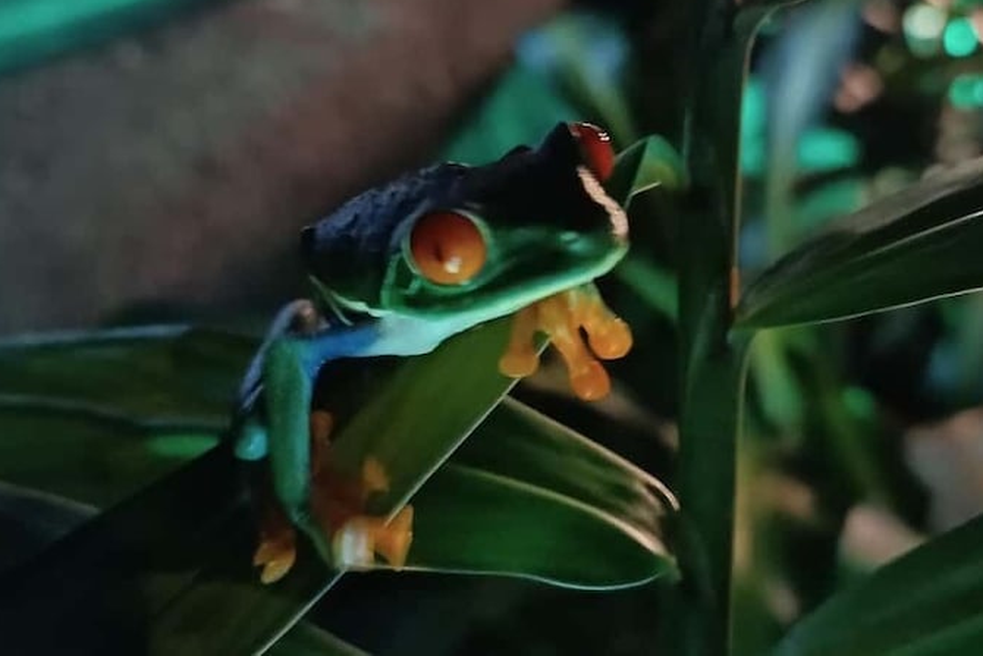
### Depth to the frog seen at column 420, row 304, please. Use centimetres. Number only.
18.1

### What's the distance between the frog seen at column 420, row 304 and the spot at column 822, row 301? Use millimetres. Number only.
39

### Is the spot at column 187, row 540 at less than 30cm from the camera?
Yes.

